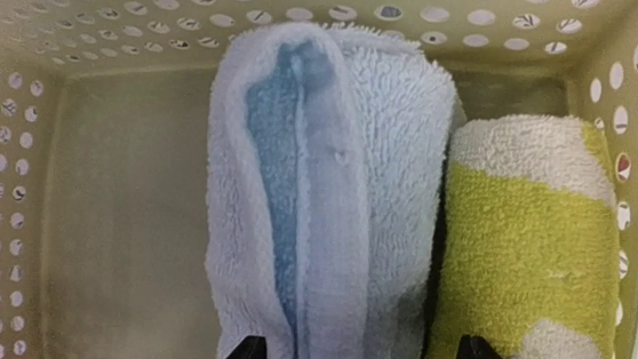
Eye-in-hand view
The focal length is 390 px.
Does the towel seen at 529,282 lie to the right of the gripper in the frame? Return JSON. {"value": true}
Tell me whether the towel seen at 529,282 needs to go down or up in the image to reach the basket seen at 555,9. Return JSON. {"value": "up"}
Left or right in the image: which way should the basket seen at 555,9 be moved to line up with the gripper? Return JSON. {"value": "left"}
